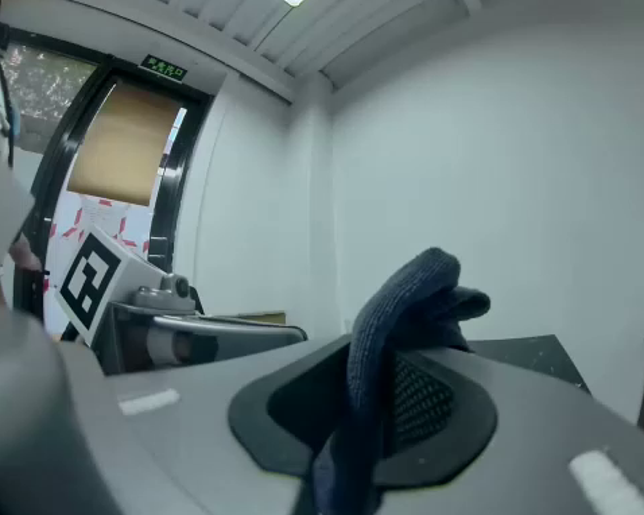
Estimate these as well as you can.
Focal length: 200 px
Of the two, the dark blue cloth seen at 410,301 and point 266,313, which one is farther back? point 266,313
Please tell me the depth of point 434,95 as seen from the camera. Report lengths in cm. Leave out the unit. 79.7
Give me the depth of point 383,108. Report lengths in cm. Leave out the unit. 104.6
What is the direct line distance between point 363,101 and the dark blue cloth seen at 410,301 in cm? Leave out the unit. 156.8
